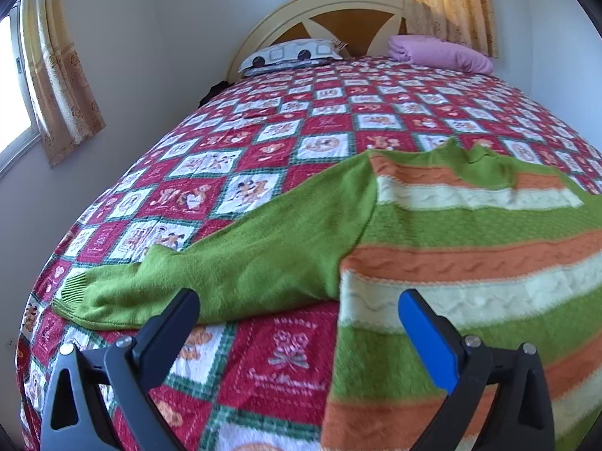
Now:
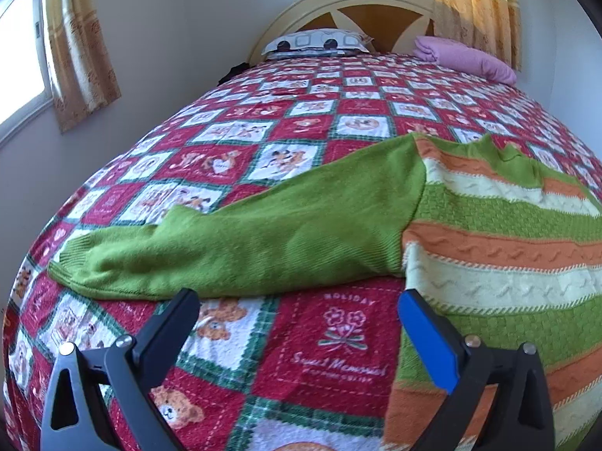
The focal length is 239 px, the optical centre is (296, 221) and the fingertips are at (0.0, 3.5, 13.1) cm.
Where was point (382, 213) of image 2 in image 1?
[328, 240]
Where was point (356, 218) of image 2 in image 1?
[302, 248]
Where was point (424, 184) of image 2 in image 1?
[375, 204]
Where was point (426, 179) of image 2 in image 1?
[377, 199]
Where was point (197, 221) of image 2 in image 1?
[170, 260]
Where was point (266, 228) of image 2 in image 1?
[222, 265]
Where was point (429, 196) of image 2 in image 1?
[378, 217]
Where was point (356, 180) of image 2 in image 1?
[309, 208]
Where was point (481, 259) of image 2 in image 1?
[430, 276]
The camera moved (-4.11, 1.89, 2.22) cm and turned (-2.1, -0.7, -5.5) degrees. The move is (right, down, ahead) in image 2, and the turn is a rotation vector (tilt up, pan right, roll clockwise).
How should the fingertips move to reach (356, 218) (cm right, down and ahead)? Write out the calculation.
Same point in image 1: (302, 248)
Lens distortion: small
Corrected for the turn = (302, 248) rotated by (2.1, 0.7, 5.5) degrees = (303, 240)
Parallax in x = 303 − 356 = -53 px
Pixels from centre = 303 − 296 = 7 px
Depth = (focal length × move right − pixels from centre × move ahead) / parallax = (239 × (-4.11) − 7 × 2.22) / (-53) = (-982.29 − 15.54) / (-53) = -997.83 / (-53) = 18.8 cm
Right of the camera = (x − centre x) × depth / focal length = (356 − 296) × 18.8 / 239 = 4.7 cm
Down from the camera = (y − centre y) × depth / focal length = (218 − 221) × 18.8 / 239 = -0.2 cm
From the fingertips = (right, down, depth) − fingertips = (4.7, -0.2, 18.8) − (0.0, 3.5, 13.1) = (4.7, -3.7, 5.7) cm
If I closed now, would that point be between the fingertips? no
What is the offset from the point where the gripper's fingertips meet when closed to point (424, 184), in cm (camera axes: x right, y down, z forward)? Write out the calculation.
Same point in image 1: (375, 204)
Lens distortion: too large to triangulate
Depth by eye ≈ 20.7 cm
Right of the camera ≈ 12.5 cm
Down from the camera ≈ -3.7 cm
From the fingertips = (right, down, depth) − fingertips = (12.5, -3.7, 20.7) − (0.0, 3.5, 13.1) = (12.5, -7.2, 7.6) cm
If I closed now, would that point be between the fingertips? no
